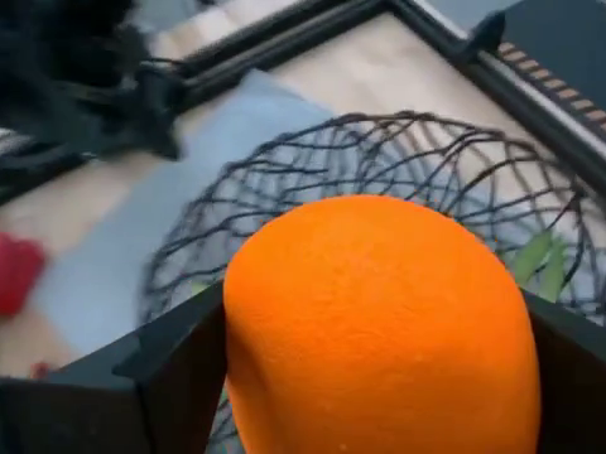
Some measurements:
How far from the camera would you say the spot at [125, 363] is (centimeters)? 6.4
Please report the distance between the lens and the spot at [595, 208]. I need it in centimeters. 34.2
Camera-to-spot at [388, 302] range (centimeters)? 7.4
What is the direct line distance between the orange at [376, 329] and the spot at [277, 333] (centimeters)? 1.9
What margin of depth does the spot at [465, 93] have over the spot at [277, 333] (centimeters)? 36.5
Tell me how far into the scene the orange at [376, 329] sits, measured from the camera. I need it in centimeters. 7.3
